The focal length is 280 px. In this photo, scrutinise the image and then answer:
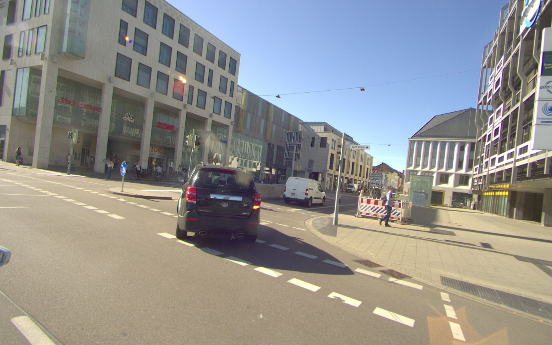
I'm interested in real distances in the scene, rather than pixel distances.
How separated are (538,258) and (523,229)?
13633mm

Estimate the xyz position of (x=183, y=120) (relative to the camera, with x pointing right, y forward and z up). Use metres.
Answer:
(-12.95, 39.26, 7.96)

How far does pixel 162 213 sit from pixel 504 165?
2335cm

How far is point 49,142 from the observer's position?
26.2 m

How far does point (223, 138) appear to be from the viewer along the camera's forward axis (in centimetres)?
5140

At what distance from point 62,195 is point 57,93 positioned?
25.8 meters

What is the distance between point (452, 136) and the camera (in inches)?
2272

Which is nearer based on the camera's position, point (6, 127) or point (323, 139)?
point (6, 127)

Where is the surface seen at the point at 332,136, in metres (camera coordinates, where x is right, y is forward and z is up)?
(13.89, 71.48, 10.53)

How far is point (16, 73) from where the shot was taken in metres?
28.2

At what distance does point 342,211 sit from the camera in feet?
61.7

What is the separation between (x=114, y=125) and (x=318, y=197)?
92.2 feet

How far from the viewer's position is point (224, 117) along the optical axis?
46.3 m

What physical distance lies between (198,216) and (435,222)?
1768cm

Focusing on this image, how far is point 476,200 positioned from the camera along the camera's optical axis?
54872 millimetres

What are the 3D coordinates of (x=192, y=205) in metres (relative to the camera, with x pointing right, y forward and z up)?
(-1.63, 5.47, -0.47)

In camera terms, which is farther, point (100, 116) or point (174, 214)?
point (100, 116)

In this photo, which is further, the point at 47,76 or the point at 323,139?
the point at 323,139

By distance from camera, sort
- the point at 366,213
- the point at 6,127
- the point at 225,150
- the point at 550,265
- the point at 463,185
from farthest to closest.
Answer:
the point at 463,185, the point at 225,150, the point at 6,127, the point at 366,213, the point at 550,265

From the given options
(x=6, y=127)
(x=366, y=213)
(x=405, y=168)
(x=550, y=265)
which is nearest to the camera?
(x=550, y=265)

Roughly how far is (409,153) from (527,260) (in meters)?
57.6

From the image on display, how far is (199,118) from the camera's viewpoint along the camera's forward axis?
43.7 meters

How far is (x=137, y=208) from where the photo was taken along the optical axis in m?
9.47
